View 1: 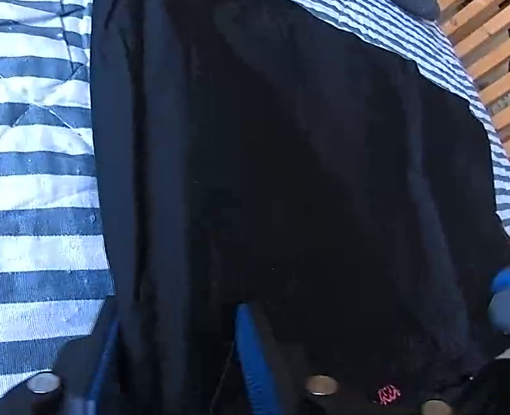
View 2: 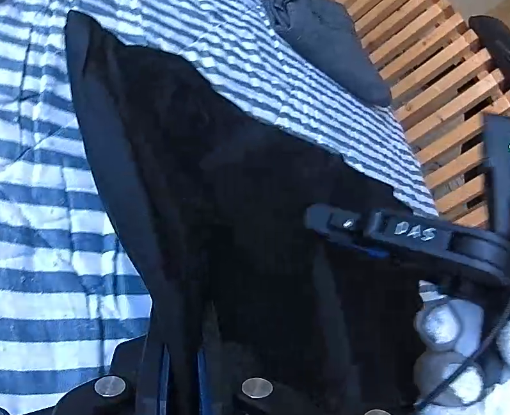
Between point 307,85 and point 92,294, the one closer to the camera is point 92,294.
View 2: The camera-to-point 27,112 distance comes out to 0.170 m.
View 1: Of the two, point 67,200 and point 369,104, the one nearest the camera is point 67,200.
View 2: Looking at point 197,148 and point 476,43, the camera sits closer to point 197,148.
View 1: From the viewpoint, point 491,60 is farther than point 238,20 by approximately 0.438 m.
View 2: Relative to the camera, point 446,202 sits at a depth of 0.731 m.
